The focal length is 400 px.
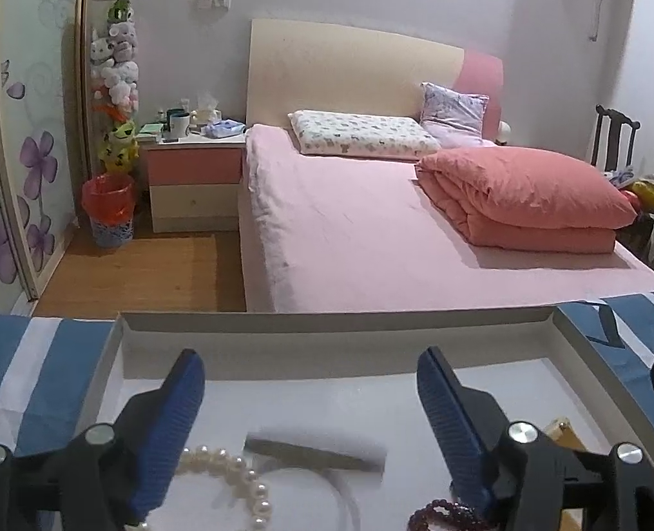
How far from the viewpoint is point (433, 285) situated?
0.934m

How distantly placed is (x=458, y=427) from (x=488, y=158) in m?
1.265

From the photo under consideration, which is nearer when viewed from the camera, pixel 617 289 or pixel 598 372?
pixel 598 372

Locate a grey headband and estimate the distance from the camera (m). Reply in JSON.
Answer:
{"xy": [313, 455], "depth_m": 0.194}

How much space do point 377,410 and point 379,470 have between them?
42mm

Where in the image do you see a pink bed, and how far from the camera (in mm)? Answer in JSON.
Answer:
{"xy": [410, 237], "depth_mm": 1120}

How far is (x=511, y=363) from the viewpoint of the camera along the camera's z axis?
0.886 ft

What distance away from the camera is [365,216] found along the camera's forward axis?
3.934ft

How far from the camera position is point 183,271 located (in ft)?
5.181

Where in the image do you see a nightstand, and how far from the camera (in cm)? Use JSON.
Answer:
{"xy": [194, 179], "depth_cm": 170.7}

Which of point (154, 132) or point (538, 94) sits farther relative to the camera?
point (538, 94)

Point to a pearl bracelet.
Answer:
(210, 506)

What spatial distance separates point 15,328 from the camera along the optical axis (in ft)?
0.751

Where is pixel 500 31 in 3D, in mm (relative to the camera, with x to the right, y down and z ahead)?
(1078, -1417, 1938)

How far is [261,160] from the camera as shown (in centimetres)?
151.3

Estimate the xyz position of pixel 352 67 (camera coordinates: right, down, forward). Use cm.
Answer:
(13.7, -101.7, 185.6)

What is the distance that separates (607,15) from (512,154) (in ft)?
7.312

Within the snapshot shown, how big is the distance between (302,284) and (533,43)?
232.1cm

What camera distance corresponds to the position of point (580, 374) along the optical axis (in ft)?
0.813

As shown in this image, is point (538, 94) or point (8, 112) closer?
point (8, 112)

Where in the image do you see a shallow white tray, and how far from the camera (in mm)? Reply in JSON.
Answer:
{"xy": [107, 373], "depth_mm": 190}

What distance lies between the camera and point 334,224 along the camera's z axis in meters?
1.122
